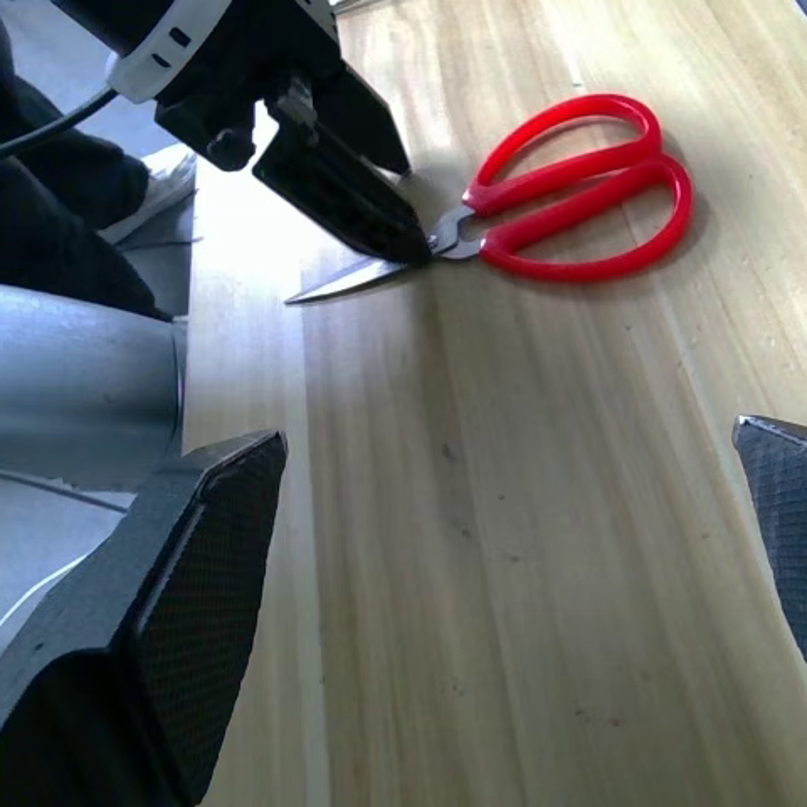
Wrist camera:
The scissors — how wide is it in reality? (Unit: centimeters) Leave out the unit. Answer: 8.5
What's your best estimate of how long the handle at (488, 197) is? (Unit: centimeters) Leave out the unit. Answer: 7.3
